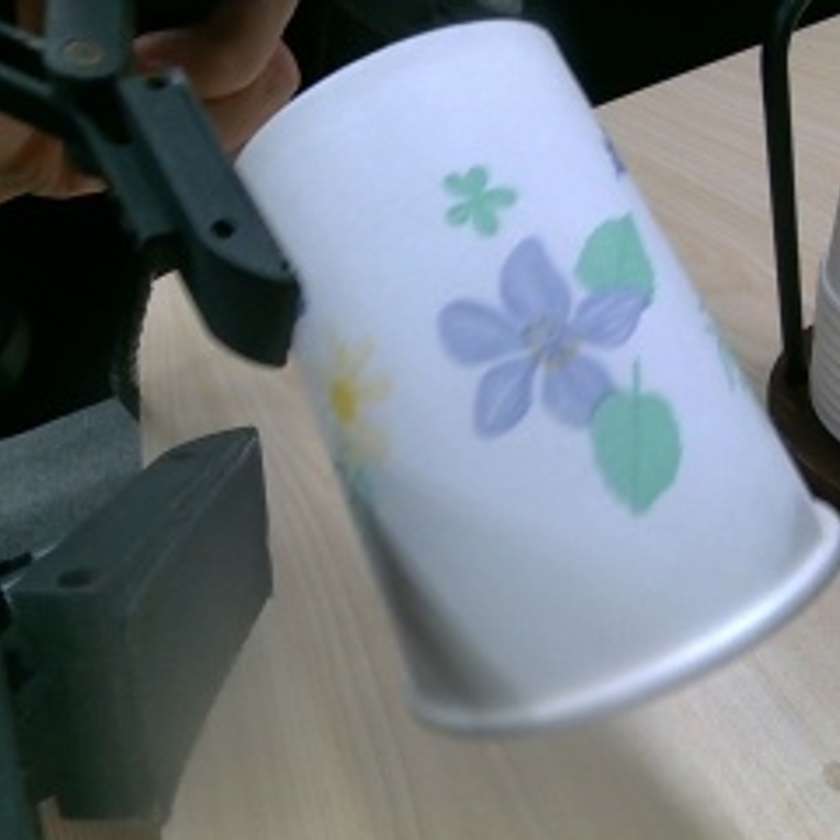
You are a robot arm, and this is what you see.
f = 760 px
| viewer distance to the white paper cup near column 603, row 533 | 7.4 centimeters. |
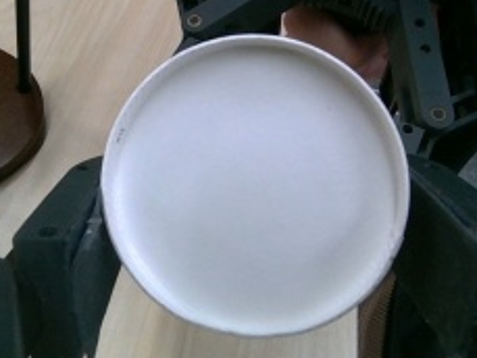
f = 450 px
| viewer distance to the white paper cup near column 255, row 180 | 8.4 centimeters. |
